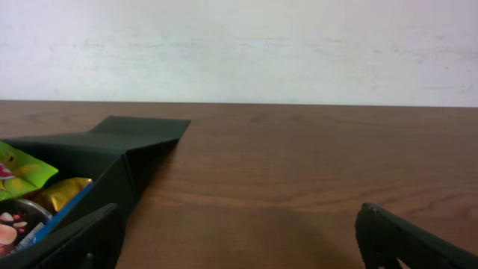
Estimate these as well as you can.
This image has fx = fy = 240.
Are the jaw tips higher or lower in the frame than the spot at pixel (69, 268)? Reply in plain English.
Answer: The jaw tips are higher in the frame.
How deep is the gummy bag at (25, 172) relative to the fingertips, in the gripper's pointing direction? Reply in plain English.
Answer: The gummy bag at (25, 172) lies ahead of the gripper tips, along the gripper axis, by 14.9 centimeters.
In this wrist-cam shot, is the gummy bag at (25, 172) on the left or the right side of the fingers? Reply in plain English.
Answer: With the gripper as reference, the gummy bag at (25, 172) sits to the left.
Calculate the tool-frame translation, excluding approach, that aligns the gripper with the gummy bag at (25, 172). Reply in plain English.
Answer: To center the gummy bag at (25, 172) on the tool axis, the gripper moves 23.4 centimeters left and 7.9 centimeters down.
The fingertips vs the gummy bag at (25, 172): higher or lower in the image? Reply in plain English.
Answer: In the image, the fingertips appear lower than the gummy bag at (25, 172).
